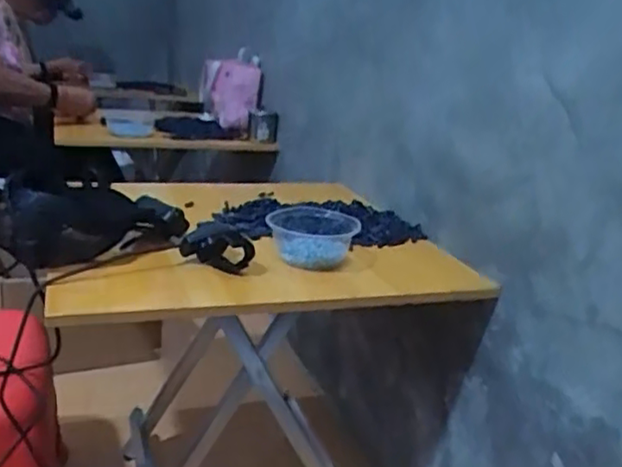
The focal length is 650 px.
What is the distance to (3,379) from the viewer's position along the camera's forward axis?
0.906 metres

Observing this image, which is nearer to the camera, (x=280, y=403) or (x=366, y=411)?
(x=280, y=403)

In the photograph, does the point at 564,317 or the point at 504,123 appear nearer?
the point at 564,317

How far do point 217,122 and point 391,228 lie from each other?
3.380 feet

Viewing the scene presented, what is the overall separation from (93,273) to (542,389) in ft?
1.968

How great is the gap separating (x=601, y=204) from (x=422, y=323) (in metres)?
0.553

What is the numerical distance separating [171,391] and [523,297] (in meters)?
0.711

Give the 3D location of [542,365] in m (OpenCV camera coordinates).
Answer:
(0.302, 0.171, 0.847)

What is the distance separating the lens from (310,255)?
3.060ft

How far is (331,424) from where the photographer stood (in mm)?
1386

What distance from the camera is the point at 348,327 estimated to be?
133.3 cm

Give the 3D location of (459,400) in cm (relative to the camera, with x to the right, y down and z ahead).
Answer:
(22.6, 25.5, 99.2)

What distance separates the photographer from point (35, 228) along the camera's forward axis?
2.777 ft

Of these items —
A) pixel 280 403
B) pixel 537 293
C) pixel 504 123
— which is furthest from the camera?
pixel 280 403

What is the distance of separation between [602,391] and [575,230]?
198 mm

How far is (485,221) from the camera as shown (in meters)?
1.006

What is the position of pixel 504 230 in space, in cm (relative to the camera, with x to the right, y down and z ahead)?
(28.6, -0.4, 96.4)

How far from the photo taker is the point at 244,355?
3.718 ft

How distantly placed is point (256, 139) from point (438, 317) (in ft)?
2.727

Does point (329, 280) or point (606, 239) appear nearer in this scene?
point (606, 239)

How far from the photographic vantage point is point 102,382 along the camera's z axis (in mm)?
1524

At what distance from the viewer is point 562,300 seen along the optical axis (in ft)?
2.671

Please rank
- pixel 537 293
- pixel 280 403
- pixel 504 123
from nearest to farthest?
pixel 537 293, pixel 504 123, pixel 280 403
